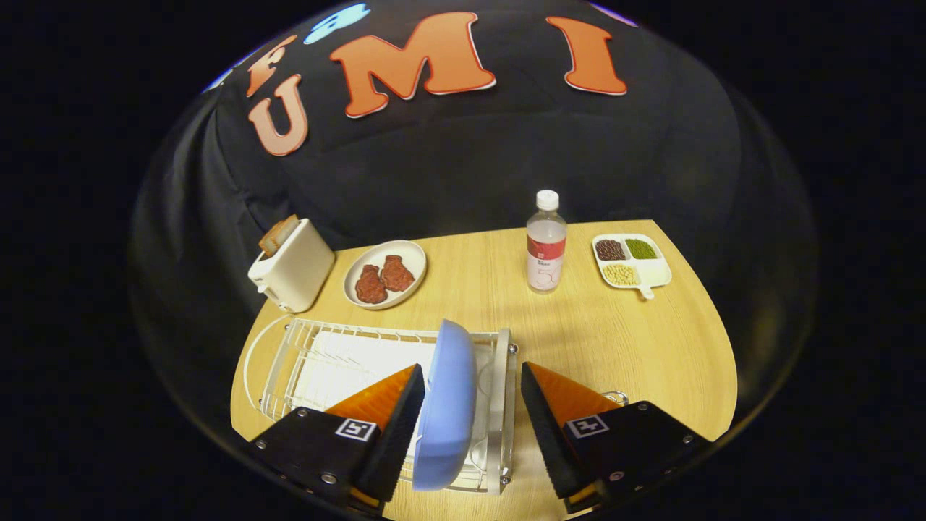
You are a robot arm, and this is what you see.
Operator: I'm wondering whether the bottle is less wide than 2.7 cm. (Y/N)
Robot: N.
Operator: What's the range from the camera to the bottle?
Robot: 28.4 cm.
